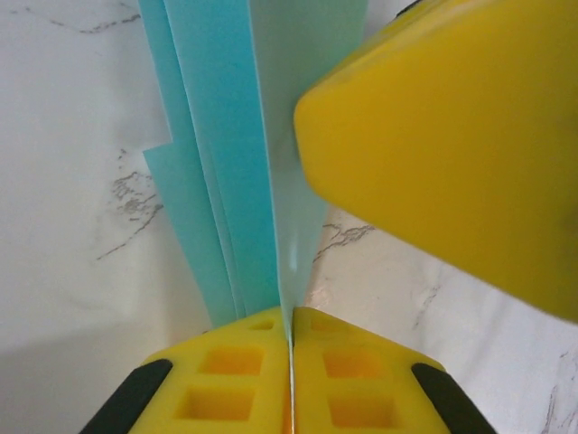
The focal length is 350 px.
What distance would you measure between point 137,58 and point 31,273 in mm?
49

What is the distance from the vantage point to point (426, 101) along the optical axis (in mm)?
35

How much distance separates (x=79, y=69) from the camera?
7.0 cm

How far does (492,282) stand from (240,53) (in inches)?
2.61

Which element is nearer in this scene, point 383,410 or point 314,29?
point 383,410

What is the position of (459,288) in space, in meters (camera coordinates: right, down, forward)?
(0.063, 0.027, 0.129)

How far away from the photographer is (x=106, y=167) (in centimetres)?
7.3

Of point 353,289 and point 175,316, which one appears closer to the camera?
point 175,316

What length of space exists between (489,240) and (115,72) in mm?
75

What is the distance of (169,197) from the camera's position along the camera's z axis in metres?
0.078

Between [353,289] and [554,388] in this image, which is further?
[554,388]

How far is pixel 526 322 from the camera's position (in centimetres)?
15.2

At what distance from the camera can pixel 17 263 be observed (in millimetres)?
65

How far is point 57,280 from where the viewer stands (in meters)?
0.069

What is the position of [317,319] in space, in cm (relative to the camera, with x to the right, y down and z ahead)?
(0.7, 2.4, 8.1)

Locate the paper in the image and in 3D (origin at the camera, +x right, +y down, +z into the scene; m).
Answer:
[226, 136], at (-0.014, -0.018, 0.080)

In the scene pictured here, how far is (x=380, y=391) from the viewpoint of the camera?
0.056 m

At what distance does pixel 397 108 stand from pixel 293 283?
6.0 cm
